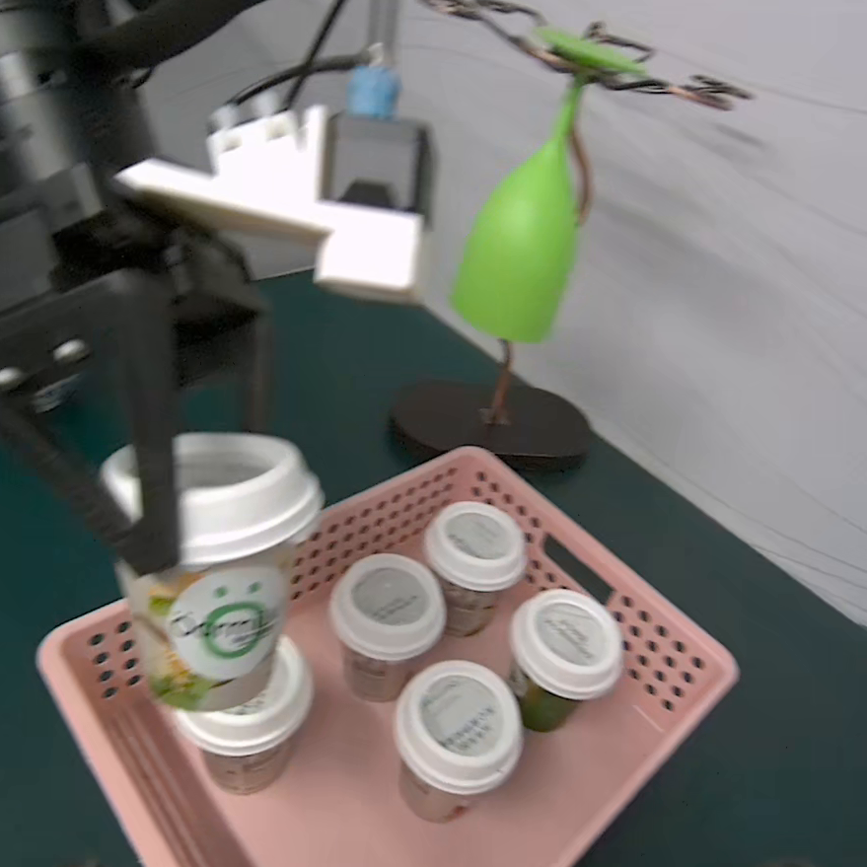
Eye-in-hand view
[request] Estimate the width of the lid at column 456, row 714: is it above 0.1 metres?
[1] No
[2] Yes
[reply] 1
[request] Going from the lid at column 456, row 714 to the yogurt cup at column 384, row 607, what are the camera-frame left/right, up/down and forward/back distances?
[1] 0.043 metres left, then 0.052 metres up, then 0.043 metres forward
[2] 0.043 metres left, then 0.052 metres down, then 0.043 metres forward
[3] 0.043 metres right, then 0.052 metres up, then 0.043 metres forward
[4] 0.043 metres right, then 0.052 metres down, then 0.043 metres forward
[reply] 1
